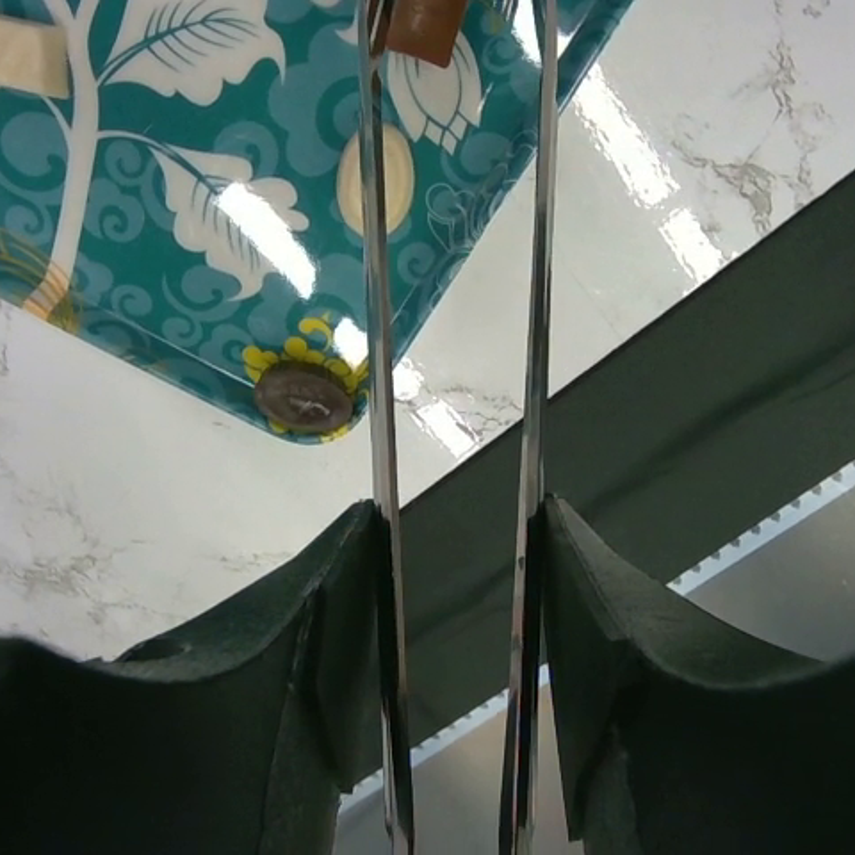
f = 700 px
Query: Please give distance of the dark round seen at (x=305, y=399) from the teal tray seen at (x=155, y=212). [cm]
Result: 8.3 centimeters
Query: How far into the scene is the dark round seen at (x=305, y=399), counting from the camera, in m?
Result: 0.261 meters
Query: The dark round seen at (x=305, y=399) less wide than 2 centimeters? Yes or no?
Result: no
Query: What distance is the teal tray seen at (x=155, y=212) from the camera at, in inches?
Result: 9.6 inches
